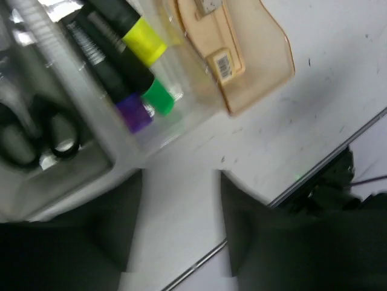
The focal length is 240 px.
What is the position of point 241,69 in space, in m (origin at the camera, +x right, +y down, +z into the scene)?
(0.059, -0.088, 0.268)

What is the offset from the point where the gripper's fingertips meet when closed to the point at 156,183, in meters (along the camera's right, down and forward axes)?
(-0.031, 0.023, 0.116)

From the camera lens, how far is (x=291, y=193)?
1.255 ft

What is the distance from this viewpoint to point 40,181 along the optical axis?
211 millimetres

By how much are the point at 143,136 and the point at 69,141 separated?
2.74 inches

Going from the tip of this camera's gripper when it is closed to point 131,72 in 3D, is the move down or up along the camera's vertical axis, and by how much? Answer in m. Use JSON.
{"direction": "up", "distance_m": 0.078}

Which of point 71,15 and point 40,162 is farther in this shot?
point 40,162

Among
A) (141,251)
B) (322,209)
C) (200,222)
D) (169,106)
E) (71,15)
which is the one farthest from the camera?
(322,209)

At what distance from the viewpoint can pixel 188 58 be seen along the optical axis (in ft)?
0.779

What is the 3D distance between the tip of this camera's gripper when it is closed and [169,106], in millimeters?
92

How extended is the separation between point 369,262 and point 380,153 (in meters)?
0.552

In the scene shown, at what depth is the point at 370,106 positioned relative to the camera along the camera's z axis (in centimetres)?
41.0

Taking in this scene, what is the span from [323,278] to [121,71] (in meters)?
0.184

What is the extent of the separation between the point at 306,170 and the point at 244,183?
128mm

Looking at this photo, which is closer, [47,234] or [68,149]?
[47,234]

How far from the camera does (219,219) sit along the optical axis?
12.92 inches

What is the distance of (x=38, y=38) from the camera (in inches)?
7.04

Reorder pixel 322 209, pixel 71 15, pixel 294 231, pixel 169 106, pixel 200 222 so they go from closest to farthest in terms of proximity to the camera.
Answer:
pixel 294 231 → pixel 71 15 → pixel 169 106 → pixel 200 222 → pixel 322 209

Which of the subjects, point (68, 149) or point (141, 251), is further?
point (141, 251)

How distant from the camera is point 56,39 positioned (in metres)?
0.184

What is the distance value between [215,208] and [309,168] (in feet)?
0.595

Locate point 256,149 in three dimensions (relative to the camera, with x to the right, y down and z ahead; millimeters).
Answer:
(90, 3, 318)

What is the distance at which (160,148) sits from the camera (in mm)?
254

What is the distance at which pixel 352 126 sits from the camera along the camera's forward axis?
0.404 metres

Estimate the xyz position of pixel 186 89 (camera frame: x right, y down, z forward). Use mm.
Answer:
(-2, -61, 247)

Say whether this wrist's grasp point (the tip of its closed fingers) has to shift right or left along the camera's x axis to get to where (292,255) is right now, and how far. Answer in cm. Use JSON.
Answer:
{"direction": "right", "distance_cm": 3.8}

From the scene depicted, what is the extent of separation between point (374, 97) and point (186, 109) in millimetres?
361
